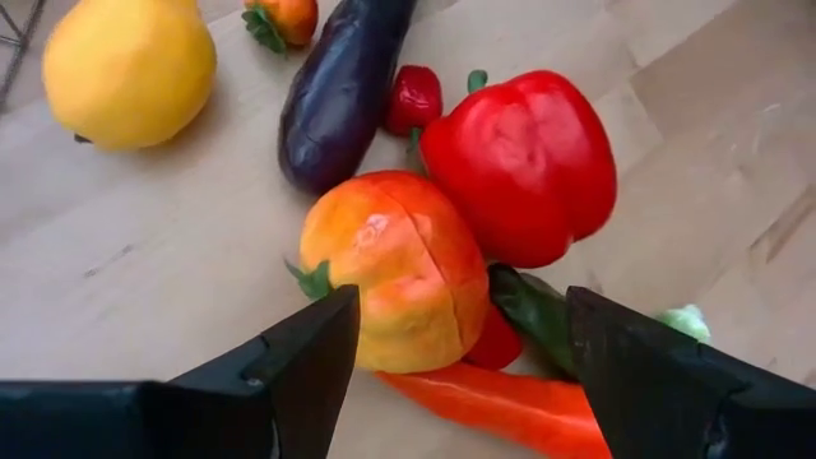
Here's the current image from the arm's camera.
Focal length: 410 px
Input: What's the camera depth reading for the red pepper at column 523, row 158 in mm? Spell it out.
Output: one hundred fifty-four millimetres
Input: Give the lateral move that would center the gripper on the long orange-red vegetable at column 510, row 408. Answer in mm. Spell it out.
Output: right by thirty-five millimetres
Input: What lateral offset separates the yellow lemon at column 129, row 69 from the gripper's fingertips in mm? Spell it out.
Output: left by one hundred seven millimetres
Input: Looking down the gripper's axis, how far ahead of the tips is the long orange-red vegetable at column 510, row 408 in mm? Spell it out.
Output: fifty-two millimetres
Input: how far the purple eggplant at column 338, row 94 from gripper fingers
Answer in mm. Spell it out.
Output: one hundred one millimetres
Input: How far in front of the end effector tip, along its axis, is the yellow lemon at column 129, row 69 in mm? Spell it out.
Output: fifty-four millimetres
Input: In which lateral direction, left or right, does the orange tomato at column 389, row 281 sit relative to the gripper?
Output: left
